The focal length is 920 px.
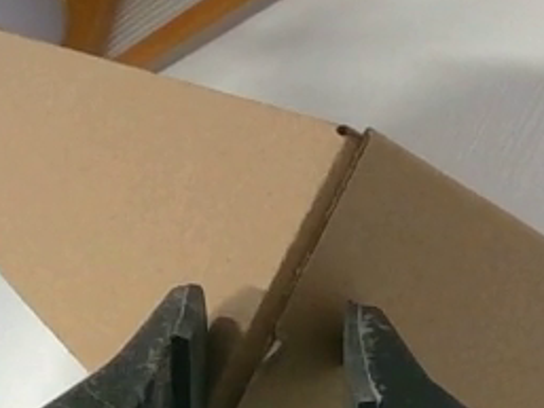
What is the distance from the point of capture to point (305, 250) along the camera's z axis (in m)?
0.149

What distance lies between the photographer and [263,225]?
0.156 meters

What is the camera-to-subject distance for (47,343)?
633 mm

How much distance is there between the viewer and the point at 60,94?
0.886 ft

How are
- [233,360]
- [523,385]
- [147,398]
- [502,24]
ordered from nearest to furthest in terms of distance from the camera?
1. [147,398]
2. [233,360]
3. [523,385]
4. [502,24]

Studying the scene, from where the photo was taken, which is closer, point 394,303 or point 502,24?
point 394,303

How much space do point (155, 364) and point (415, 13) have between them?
15.20 inches

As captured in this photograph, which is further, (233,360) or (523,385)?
(523,385)

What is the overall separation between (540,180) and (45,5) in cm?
57.2

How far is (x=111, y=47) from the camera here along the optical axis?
77.4 centimetres

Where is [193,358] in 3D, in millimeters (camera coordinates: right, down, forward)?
(-10, 20, 122)

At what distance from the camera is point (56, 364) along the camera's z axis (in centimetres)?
60.7

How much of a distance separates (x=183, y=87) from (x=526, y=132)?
0.206m

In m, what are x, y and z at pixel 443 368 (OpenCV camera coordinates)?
(0.031, 0.030, 0.164)

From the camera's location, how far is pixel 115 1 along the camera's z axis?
0.803 m

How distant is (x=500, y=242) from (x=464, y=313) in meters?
0.015

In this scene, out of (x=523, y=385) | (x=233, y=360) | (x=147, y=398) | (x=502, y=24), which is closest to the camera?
(x=147, y=398)

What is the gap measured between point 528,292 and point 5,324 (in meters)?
0.585

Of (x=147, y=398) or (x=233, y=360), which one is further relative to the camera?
(x=233, y=360)

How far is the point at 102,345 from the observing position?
18.1cm

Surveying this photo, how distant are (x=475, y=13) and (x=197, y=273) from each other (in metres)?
0.305

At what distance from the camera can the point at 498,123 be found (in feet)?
1.267

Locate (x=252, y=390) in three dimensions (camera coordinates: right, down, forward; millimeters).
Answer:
(-3, 29, 146)
